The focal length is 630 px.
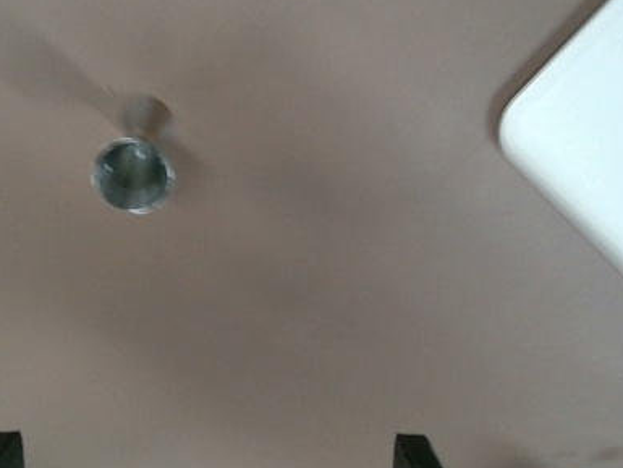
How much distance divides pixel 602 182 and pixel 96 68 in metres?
0.430

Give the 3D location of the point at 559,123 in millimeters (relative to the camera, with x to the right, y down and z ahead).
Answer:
(200, -89, 530)

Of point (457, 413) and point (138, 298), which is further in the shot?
point (457, 413)

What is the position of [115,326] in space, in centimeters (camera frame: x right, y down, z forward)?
(-17.6, 8.3, 54.8)

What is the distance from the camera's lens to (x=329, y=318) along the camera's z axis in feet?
1.906

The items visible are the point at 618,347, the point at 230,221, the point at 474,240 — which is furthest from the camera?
the point at 618,347

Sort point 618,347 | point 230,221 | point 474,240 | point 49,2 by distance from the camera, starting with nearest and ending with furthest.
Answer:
point 49,2 < point 230,221 < point 474,240 < point 618,347

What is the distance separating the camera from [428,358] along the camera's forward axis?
2.038 ft

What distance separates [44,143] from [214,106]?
5.30 inches

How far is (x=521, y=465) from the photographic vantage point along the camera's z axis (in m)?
0.711

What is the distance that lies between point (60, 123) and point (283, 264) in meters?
0.218

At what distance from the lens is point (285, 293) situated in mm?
562

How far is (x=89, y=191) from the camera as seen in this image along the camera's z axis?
1.606 feet

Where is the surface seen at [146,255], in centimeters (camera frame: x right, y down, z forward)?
(-14.1, 1.8, 52.3)

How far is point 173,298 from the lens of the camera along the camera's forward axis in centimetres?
54.5

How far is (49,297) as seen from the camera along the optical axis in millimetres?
524

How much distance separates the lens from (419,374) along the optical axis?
62.9 centimetres

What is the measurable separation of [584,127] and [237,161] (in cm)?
28.7

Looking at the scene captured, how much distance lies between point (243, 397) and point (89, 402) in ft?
0.483

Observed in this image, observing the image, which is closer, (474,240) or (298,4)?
(298,4)

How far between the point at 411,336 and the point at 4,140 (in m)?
0.398

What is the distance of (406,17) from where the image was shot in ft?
1.556
